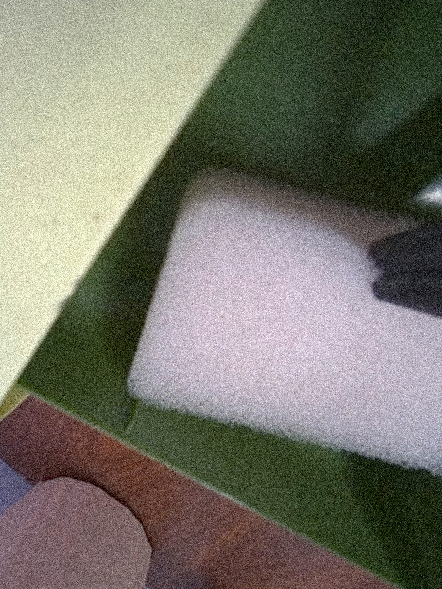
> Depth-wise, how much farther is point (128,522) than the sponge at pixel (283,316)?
12.1 inches
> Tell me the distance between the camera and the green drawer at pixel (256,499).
5.0 inches
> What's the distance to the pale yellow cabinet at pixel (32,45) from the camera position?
2.3 inches
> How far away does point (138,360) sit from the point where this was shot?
4.7 inches
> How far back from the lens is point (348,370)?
4.5 inches
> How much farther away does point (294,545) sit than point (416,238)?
12.0 inches
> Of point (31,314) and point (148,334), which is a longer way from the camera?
Point (148,334)
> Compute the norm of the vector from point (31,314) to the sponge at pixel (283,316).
2.4 inches
